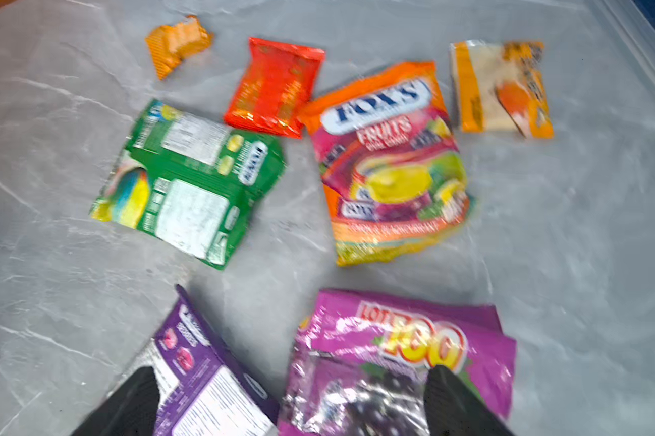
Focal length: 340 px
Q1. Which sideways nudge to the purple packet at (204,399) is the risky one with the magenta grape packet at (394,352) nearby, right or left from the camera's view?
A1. right

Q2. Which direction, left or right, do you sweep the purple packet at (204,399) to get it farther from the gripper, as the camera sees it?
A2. left

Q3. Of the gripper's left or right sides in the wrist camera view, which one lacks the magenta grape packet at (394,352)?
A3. left

